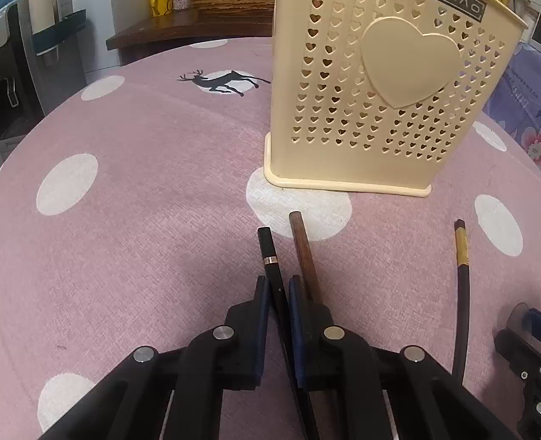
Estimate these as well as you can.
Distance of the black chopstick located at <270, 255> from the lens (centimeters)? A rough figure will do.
Around 14 centimetres.
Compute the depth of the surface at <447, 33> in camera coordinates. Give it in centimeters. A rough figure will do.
Around 8 centimetres.
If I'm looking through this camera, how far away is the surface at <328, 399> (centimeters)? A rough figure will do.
Around 10 centimetres.
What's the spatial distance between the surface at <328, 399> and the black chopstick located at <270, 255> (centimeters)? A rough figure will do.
Around 8 centimetres.
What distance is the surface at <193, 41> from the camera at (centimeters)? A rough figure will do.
Around 56 centimetres.
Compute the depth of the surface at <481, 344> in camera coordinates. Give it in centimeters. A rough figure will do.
Around 11 centimetres.
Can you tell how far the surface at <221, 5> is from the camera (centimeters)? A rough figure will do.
Around 51 centimetres.
